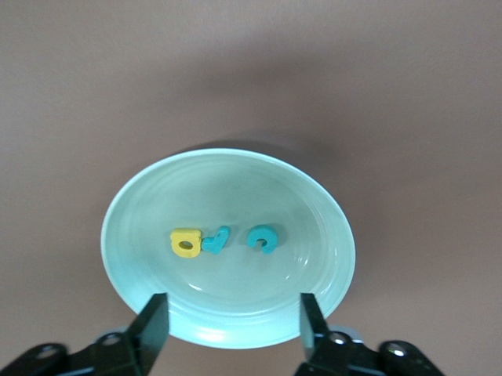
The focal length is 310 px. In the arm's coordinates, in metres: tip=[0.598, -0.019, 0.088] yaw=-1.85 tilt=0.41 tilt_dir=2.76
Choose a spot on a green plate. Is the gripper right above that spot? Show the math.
Green plate: at (235, 188)
Spot straight below the gripper: (244, 218)
Error right in the picture ≈ -0.006 m
Error up in the picture ≈ 0.027 m
Picture right, in the arm's axes = (cos(yaw), sin(yaw)) = (cos(-1.85), sin(-1.85)) = (-0.276, -0.961)
Picture up, in the arm's axes = (-sin(yaw), cos(yaw)) = (0.961, -0.276)
Move = error right × picture right + error up × picture up = -0.006 × (-0.276, -0.961) + 0.027 × (0.961, -0.276) = (0.028, -0.002) m
New position = tip + move = (0.598, -0.019) + (0.028, -0.002) = (0.626, -0.021) m
Length of the move = √(0.028² + (-0.002)²) = 0.028 m
Lined up (within 0.02 m)? 0.028 ≥ 0.02, so no
